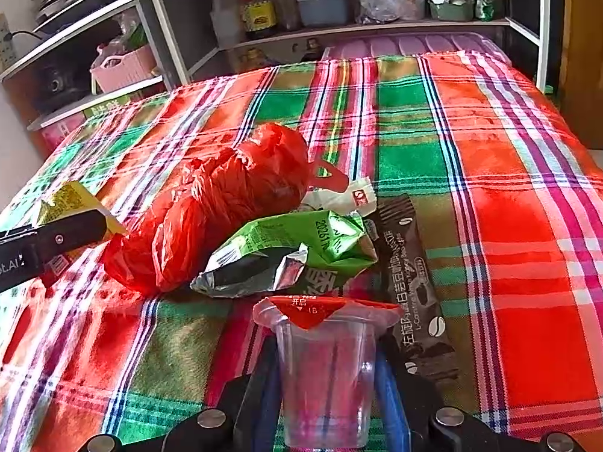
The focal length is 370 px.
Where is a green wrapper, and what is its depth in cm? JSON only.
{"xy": [296, 251], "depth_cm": 12.0}
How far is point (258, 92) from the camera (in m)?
0.33
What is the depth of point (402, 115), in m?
0.27
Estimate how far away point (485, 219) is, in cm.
17.6
